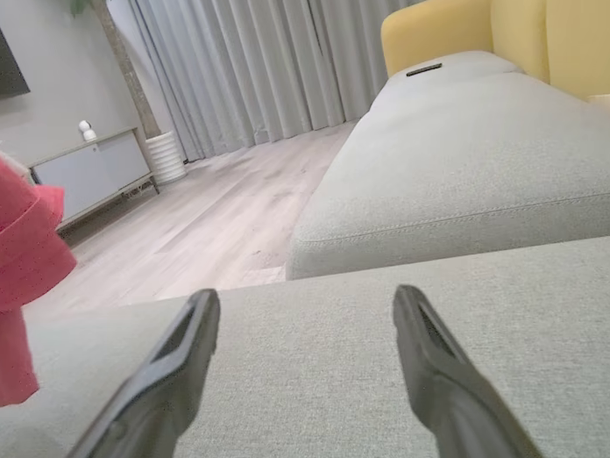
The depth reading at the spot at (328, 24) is 11.6 ft.
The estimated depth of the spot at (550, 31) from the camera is 4.2 ft.
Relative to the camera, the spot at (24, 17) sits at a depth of 9.1 ft.
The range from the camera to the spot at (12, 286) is 0.8 ft.
